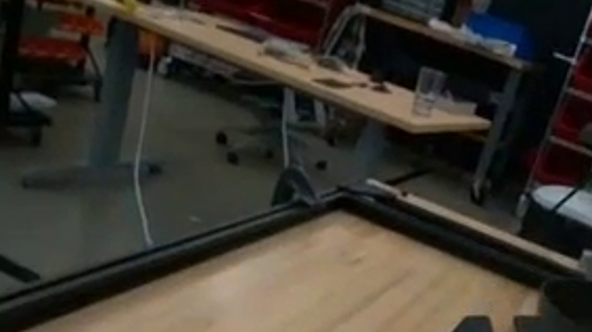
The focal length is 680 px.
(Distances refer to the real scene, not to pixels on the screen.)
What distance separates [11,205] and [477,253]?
7.599ft

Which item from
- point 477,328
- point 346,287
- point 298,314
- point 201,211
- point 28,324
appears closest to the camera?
point 477,328

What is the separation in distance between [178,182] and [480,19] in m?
2.330

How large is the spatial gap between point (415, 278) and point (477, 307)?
0.073m

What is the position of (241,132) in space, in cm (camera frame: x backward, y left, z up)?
(-435.2, 30.6, 19.4)

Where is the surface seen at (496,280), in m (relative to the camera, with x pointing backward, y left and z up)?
(-0.743, -0.229, -0.131)

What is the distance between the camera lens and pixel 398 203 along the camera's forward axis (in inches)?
35.24

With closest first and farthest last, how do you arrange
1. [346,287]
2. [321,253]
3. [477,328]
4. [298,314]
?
[477,328] < [298,314] < [346,287] < [321,253]

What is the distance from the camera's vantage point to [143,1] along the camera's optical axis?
320.8 cm

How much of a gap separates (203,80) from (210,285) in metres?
5.312

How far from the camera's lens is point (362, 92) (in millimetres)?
2368

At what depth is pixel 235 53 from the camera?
2.506 metres

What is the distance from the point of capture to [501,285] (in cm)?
73.2

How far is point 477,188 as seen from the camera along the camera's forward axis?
4.205m

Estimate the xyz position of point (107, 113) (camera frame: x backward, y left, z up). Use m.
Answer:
(-3.250, 0.795, 0.217)

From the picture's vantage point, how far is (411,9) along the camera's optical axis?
4741mm

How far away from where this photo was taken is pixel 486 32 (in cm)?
448.2

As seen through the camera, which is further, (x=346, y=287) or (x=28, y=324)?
(x=346, y=287)

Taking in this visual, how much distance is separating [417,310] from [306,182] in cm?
27.3

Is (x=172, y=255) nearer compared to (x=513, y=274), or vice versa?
(x=172, y=255)

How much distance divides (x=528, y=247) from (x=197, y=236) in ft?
1.500

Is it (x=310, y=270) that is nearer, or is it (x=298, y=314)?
(x=298, y=314)

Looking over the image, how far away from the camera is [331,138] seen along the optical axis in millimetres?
3835
